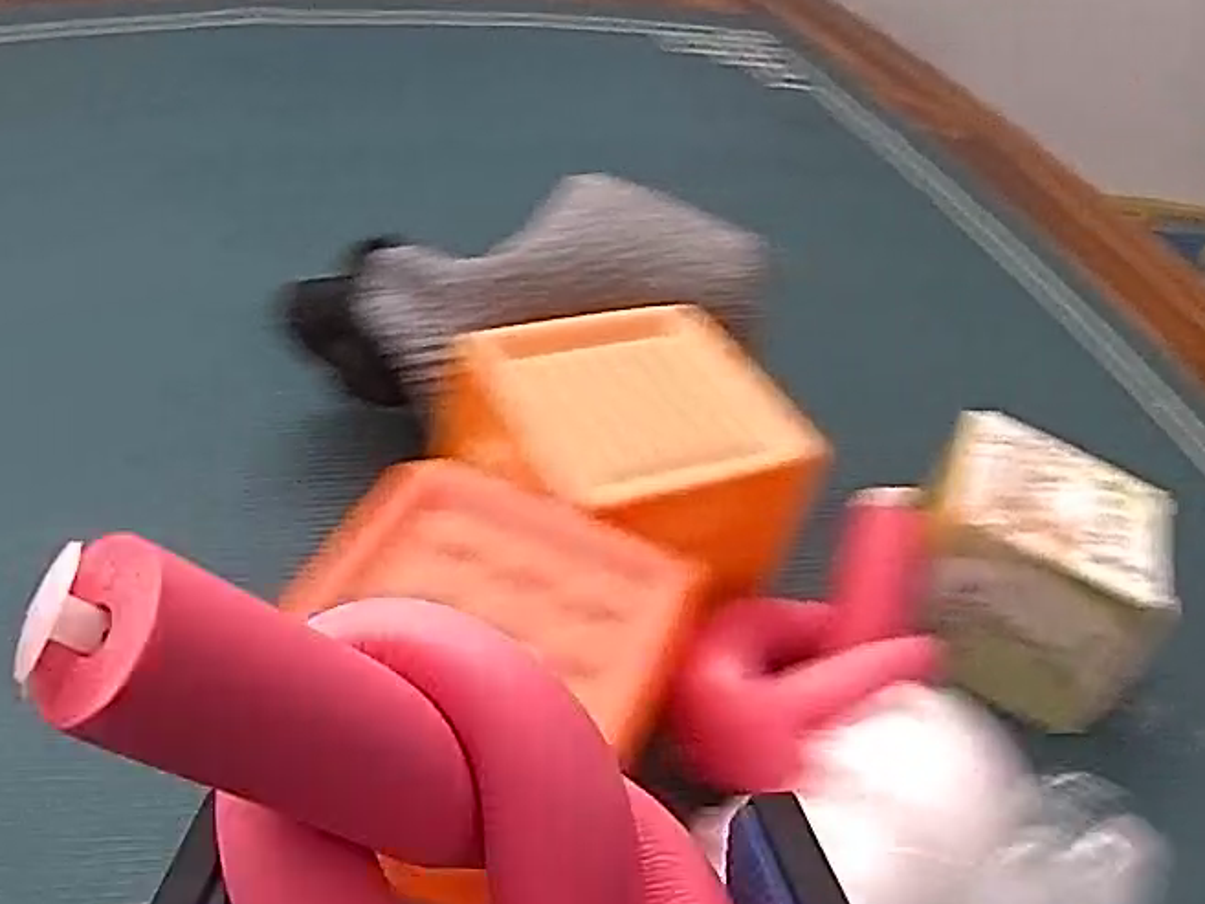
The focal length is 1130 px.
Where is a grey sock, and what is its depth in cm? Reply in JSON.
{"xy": [578, 263], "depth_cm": 24.7}
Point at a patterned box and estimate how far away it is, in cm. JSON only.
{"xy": [1046, 593], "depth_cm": 21.5}
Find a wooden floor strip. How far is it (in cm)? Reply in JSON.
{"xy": [1037, 153], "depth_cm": 53.3}
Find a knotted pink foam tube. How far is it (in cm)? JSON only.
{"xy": [486, 849], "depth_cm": 10.3}
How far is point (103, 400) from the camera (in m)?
0.28
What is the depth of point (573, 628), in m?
0.17
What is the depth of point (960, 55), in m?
0.89
